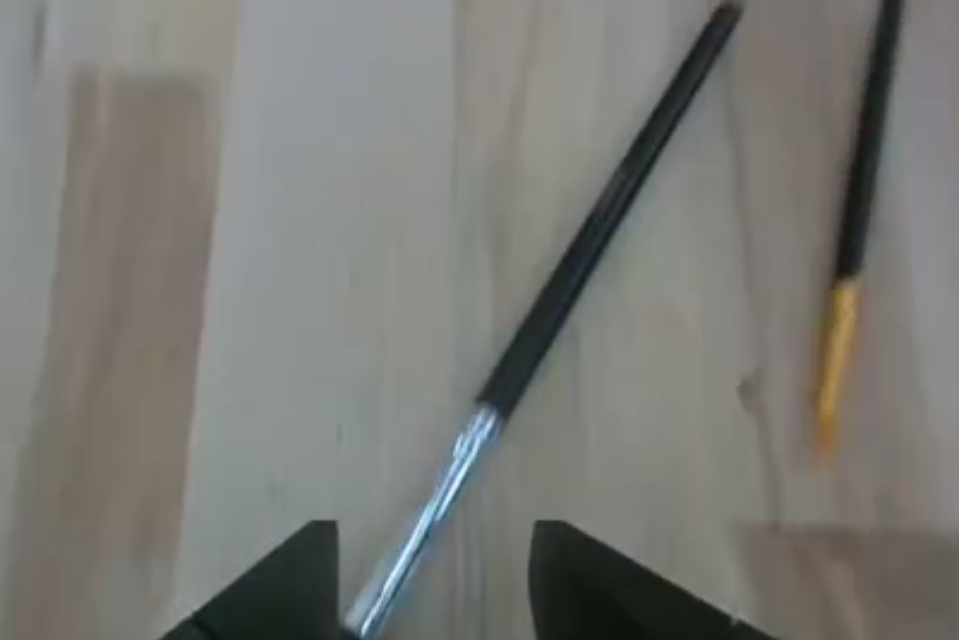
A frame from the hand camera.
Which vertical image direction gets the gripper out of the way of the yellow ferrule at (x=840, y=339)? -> down
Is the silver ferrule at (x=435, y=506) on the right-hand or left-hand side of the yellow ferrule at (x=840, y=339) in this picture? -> left
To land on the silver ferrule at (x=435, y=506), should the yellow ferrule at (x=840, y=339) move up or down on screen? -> down
